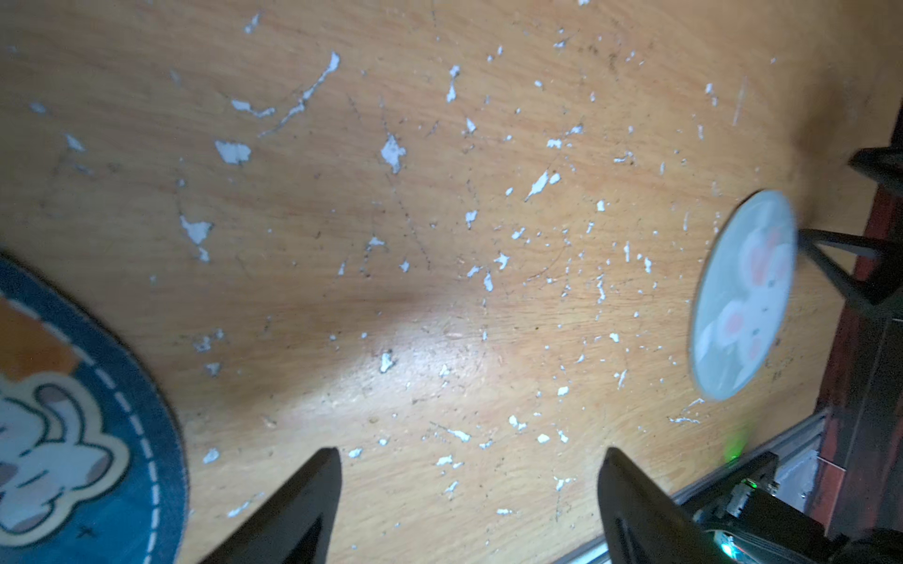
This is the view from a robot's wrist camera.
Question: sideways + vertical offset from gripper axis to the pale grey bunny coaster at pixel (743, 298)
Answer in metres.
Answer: 0.255 m to the right; 0.051 m down.

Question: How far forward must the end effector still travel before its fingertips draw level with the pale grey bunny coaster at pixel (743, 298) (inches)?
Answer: Around 7.1 in.

